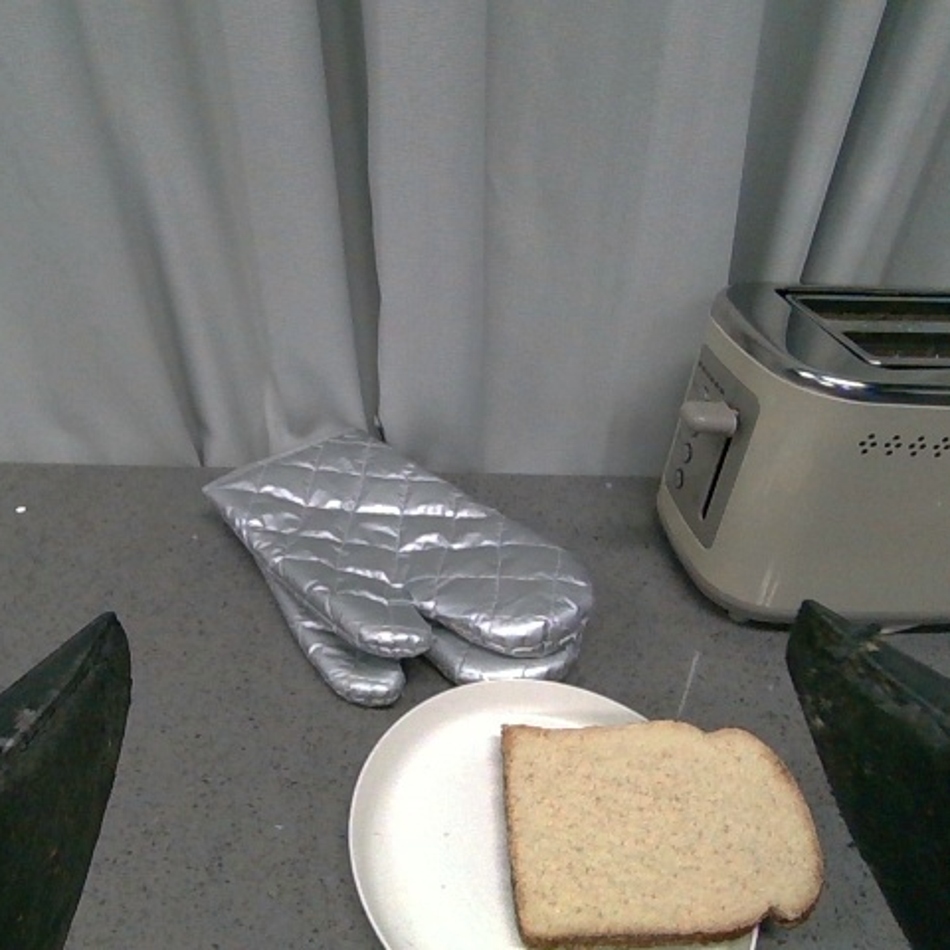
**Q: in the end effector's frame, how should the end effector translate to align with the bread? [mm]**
Slide 122 millimeters right and 258 millimeters down.

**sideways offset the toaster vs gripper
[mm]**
Looks like 250 millimeters right.

